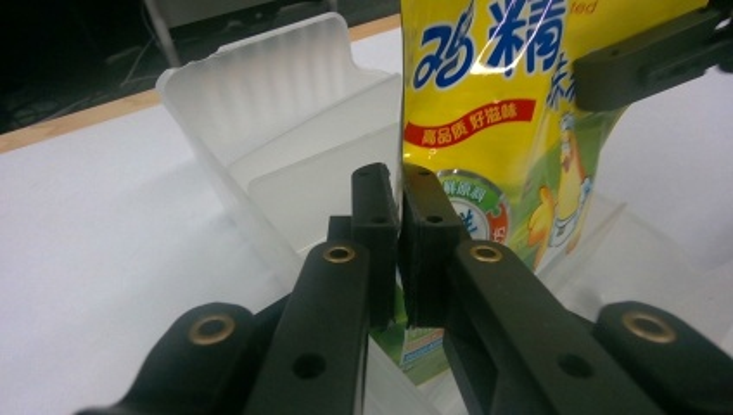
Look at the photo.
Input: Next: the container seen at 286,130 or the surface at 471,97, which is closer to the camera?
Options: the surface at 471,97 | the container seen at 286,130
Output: the surface at 471,97
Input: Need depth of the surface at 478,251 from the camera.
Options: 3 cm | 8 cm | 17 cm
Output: 8 cm
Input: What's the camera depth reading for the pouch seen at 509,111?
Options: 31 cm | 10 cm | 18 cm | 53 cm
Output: 10 cm
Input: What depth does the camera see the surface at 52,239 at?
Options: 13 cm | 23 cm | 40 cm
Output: 23 cm
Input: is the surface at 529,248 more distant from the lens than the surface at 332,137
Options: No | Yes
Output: No
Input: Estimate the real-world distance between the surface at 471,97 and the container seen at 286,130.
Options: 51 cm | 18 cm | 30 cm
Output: 18 cm
